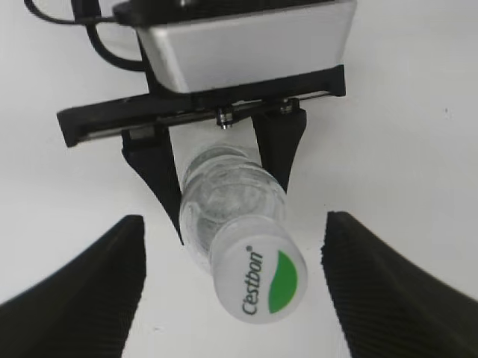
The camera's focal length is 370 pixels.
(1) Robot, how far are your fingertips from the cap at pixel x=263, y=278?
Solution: That's about 15 mm.
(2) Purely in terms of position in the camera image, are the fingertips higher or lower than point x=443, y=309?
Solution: In the camera image, the fingertips appear higher than point x=443, y=309.
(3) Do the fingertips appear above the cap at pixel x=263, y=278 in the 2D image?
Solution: Yes.
